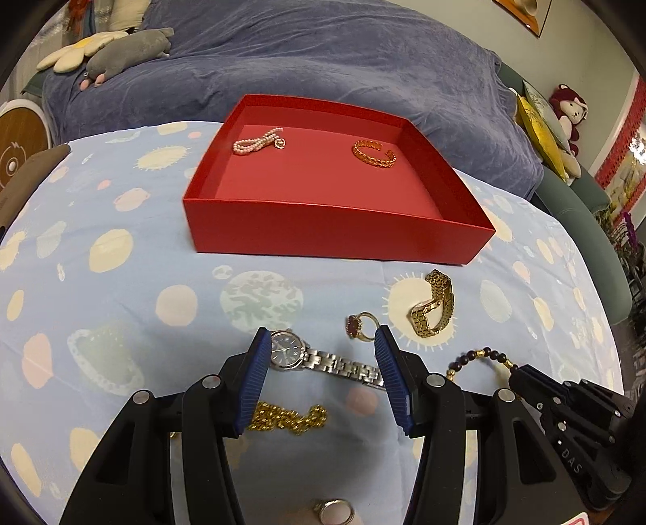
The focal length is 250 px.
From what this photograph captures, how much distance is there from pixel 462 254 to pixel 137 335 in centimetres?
25.8

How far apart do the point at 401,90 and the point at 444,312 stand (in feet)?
2.829

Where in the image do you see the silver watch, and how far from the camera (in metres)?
[323, 360], 0.140 metres

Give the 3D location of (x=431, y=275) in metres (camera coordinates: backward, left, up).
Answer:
(-0.196, -0.089, -0.003)

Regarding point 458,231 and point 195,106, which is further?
point 195,106

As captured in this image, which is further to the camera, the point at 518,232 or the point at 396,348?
the point at 518,232

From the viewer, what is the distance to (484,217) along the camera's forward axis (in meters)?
0.189

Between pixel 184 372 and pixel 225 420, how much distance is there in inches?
2.95

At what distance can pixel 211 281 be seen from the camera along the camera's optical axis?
155mm

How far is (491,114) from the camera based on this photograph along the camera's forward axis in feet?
2.739

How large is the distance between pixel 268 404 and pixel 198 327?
0.062m

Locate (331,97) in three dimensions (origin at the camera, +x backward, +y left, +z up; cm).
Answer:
(-60.9, -2.1, 51.3)

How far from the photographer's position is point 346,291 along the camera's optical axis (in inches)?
6.86

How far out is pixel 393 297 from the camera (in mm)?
180

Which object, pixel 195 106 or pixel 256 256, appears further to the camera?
pixel 195 106

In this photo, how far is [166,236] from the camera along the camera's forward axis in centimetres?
16.7

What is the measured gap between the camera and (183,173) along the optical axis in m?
0.214

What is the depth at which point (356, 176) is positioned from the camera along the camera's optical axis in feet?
0.870
